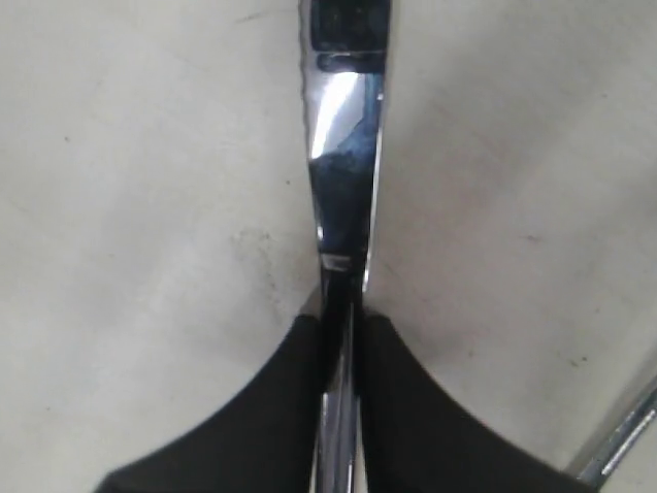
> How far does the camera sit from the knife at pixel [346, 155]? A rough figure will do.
104 mm
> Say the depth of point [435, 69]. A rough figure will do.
97 mm
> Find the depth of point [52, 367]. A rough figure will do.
134 mm
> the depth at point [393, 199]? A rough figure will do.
108 mm
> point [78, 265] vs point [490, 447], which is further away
point [78, 265]
